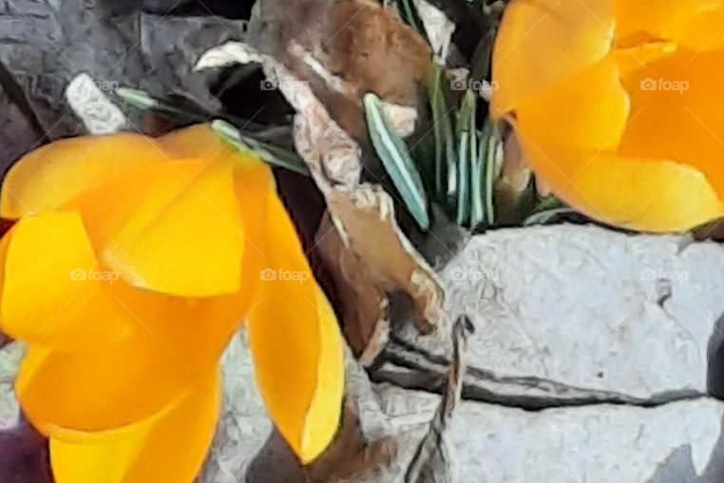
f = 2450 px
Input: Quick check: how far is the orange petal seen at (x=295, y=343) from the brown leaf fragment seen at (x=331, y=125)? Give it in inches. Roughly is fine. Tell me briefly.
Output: About 1 inch apart.
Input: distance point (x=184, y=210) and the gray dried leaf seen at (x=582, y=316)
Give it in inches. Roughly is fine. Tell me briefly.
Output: Just about 2 inches.
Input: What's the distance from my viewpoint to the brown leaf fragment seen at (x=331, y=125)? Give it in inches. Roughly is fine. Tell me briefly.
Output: It's about 10 inches away.
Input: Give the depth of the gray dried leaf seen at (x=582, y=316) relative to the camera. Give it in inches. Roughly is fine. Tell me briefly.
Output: Estimated at 11 inches.
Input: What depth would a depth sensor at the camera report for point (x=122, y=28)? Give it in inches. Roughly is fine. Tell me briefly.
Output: 11 inches or so.
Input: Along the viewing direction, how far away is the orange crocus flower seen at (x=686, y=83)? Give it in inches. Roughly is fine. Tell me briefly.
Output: The depth is 10 inches.
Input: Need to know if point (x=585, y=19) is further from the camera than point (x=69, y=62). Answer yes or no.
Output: No.
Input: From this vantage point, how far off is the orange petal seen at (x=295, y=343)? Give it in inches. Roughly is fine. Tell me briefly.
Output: About 10 inches.
